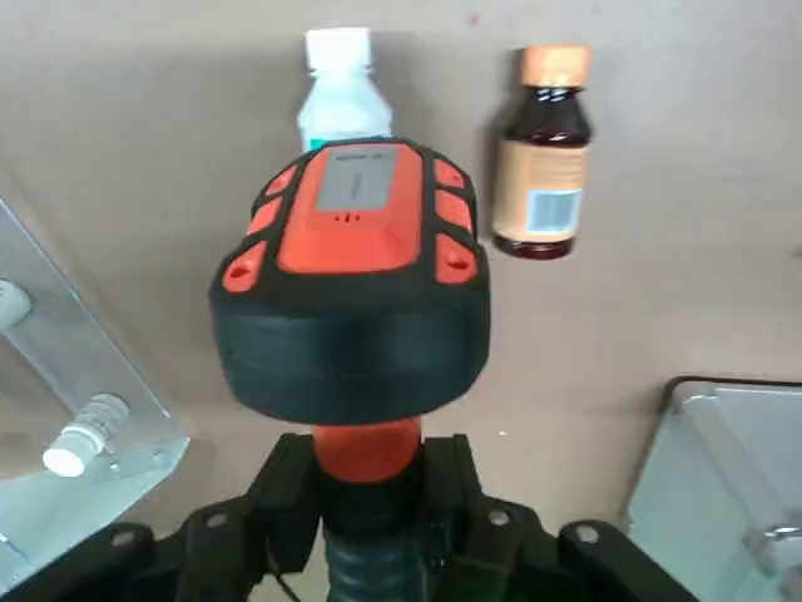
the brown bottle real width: 44 mm
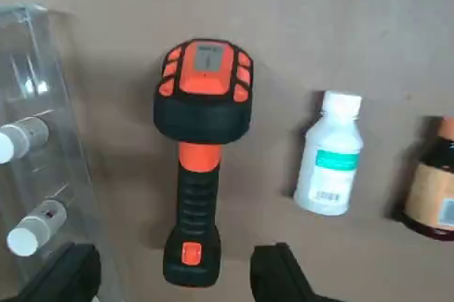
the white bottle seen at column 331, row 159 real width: 41 mm
